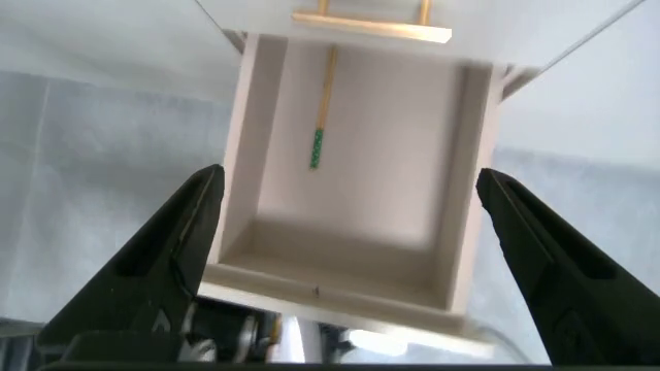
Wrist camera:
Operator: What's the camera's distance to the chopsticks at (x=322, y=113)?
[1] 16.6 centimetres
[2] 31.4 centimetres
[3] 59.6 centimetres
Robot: [3]
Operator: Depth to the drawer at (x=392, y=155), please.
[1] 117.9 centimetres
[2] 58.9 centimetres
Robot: [2]
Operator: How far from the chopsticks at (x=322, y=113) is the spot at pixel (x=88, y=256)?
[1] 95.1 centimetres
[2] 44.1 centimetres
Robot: [1]
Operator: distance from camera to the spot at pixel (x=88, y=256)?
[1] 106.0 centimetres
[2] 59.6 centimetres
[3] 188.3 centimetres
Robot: [1]
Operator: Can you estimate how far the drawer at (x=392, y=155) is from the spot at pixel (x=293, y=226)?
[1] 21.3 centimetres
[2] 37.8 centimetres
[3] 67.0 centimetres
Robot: [1]
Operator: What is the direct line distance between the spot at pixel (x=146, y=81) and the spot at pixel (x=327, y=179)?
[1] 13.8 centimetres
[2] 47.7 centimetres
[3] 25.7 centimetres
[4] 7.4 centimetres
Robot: [2]
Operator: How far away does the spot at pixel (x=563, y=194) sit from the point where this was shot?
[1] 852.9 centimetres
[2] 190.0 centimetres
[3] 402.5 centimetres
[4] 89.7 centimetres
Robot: [4]
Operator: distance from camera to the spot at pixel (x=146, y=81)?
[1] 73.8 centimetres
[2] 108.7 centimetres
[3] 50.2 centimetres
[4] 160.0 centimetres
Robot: [1]
